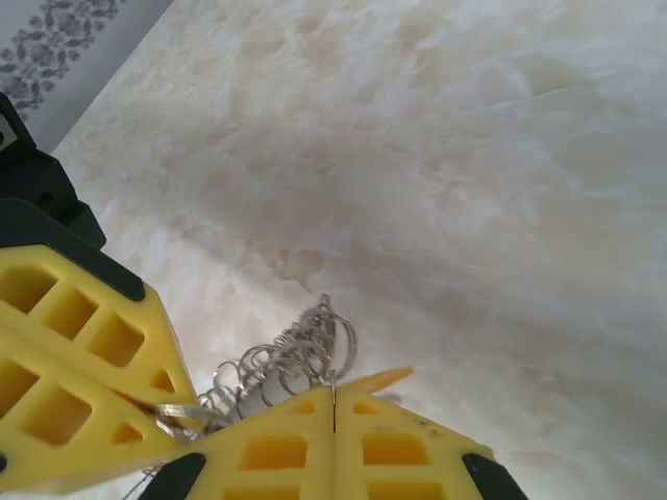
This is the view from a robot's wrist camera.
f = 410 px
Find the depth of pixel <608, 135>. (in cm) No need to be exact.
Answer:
approx. 22 centimeters
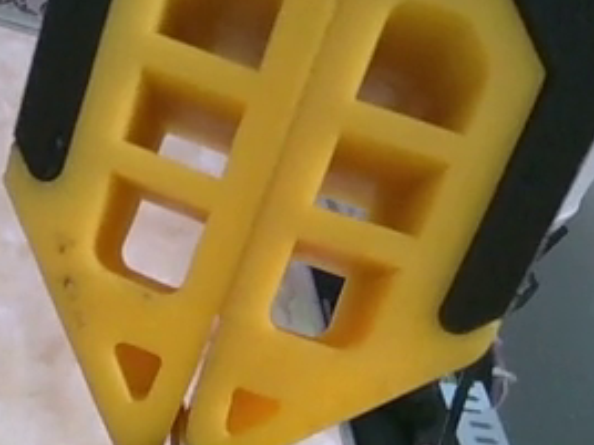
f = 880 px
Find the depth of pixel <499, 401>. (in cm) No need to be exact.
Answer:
approx. 61 centimeters
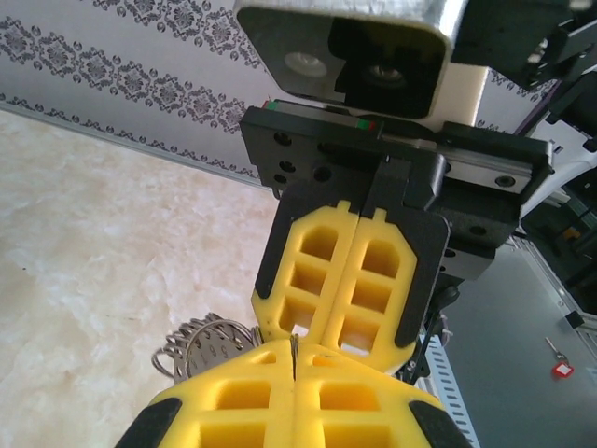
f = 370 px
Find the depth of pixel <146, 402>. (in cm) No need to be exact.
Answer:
approx. 36 centimeters
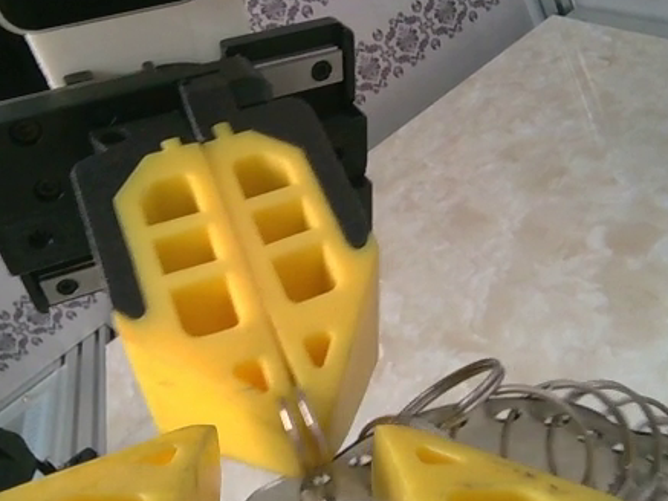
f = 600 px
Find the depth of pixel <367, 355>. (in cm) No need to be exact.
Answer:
approx. 12 centimeters
